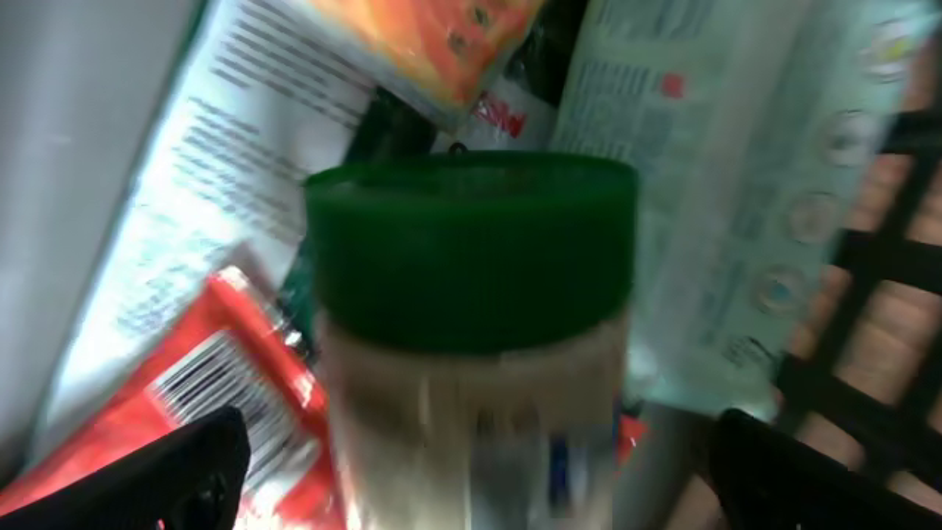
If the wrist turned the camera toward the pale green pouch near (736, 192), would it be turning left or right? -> right
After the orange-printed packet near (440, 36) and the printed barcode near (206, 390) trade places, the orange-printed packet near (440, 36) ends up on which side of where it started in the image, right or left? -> left
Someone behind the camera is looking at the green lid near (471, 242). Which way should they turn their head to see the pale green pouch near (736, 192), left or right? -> right
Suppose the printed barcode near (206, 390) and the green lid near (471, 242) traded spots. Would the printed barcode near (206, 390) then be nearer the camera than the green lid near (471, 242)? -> yes
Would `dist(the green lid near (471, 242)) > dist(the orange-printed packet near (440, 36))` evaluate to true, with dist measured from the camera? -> no
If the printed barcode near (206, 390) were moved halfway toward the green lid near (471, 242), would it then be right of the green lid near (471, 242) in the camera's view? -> no
